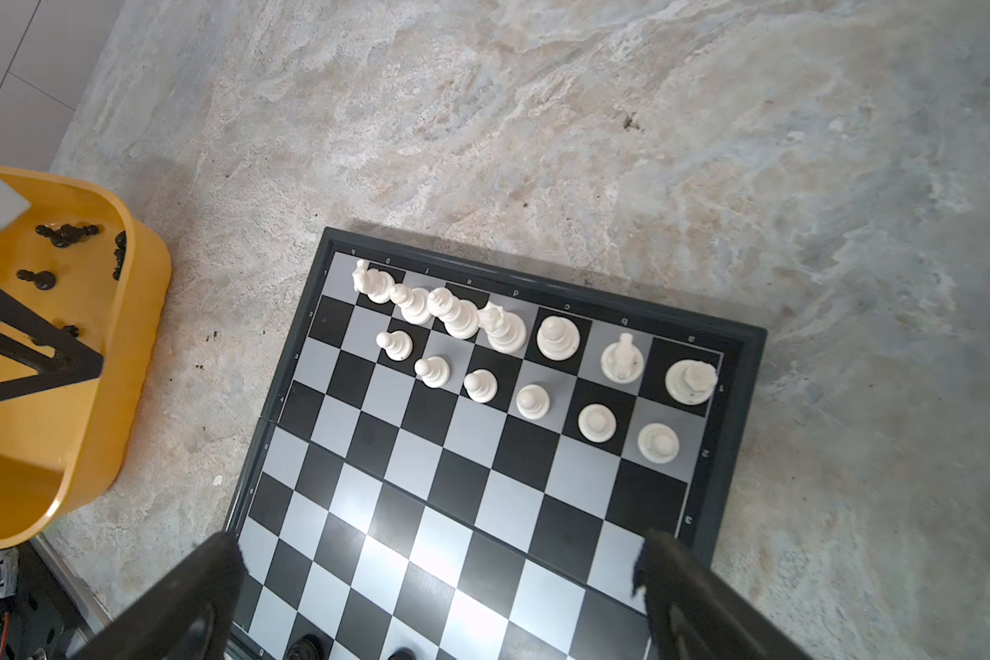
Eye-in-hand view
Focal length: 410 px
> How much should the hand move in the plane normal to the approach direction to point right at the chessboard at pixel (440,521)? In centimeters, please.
right: 0.4 / down: 9.5
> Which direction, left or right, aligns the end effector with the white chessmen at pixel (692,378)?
right
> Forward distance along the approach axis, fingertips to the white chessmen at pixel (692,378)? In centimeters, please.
8.6
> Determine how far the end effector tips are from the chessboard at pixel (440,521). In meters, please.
0.128
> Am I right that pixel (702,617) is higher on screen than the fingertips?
no
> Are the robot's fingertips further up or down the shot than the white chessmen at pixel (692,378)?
down
